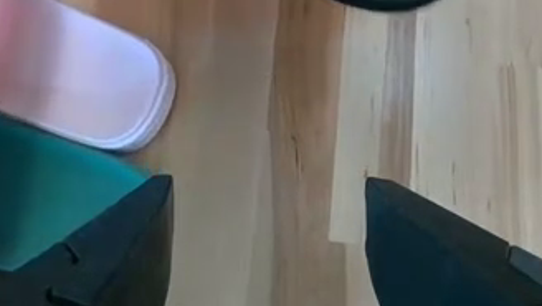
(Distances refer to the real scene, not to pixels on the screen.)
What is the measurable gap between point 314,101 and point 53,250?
288mm

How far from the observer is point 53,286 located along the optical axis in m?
0.061

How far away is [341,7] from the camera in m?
0.360

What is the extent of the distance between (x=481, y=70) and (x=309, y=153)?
0.118 metres

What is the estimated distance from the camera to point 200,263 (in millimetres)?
337

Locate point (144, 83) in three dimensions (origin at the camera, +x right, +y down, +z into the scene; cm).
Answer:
(-8.5, -4.7, 35.2)

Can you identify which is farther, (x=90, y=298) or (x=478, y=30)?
(x=478, y=30)

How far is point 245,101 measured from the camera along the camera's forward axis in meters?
0.355

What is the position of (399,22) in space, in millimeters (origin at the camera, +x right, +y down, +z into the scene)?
(83, -86, 352)

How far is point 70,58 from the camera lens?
1.198 ft

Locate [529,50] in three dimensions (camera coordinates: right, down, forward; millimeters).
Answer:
(159, -64, 339)

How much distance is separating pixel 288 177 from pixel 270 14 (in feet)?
0.374

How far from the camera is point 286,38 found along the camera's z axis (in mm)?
360

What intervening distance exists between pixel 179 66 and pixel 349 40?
11.7cm

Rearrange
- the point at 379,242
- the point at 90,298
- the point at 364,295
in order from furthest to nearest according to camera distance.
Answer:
the point at 364,295, the point at 379,242, the point at 90,298

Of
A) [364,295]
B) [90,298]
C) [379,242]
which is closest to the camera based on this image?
[90,298]

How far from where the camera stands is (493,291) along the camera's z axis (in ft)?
0.222

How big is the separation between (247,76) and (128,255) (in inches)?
11.61

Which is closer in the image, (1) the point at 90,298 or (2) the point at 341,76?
(1) the point at 90,298

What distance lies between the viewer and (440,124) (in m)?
0.337

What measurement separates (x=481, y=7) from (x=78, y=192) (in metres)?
0.286

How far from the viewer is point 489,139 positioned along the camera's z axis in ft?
1.088
